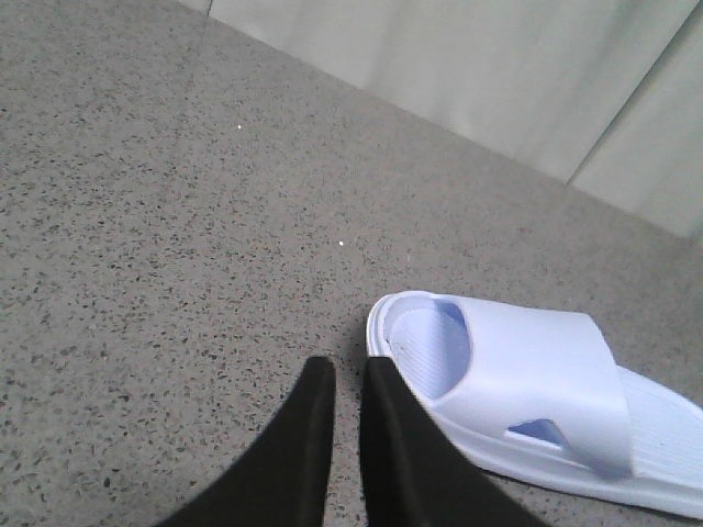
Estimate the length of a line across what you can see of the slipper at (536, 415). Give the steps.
Actual span ≈ 9.3 cm
Opposite edges: (523, 480), (557, 311)
Span in the image = √((557 − 523)² + (480 − 311)²) = 172 px
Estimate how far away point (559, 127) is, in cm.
58.4
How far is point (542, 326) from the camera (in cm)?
29.1
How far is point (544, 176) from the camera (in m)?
0.612
